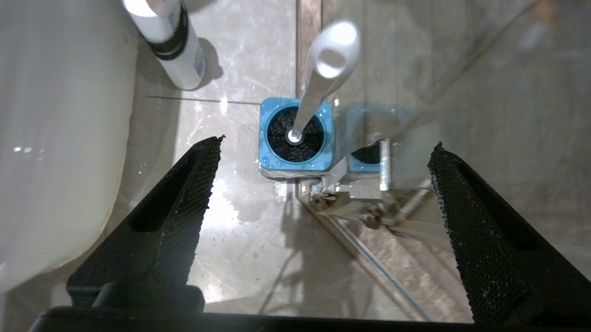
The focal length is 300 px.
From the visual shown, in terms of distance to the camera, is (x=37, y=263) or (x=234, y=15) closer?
(x=37, y=263)

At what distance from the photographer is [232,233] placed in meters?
0.558

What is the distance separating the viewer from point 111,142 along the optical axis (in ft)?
1.633

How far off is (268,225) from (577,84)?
29.59 inches

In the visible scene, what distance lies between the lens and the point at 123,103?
0.525 m

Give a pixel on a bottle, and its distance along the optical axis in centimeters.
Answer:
(175, 45), 41.9 centimeters

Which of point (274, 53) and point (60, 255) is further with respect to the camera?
point (274, 53)

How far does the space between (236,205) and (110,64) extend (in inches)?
12.53

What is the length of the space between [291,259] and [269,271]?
1.82 inches

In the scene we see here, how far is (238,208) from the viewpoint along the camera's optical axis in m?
0.565

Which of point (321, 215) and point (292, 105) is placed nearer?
point (292, 105)

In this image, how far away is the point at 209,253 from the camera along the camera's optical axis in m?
0.549

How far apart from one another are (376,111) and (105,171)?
19.73 inches

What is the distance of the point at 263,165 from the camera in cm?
40.4

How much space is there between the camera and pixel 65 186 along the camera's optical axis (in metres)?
0.405

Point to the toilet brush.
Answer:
(319, 82)

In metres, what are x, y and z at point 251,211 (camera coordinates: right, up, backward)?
(-0.087, -0.087, -0.568)

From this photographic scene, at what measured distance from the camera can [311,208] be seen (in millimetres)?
551

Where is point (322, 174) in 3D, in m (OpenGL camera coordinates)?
(0.037, -0.012, -0.440)
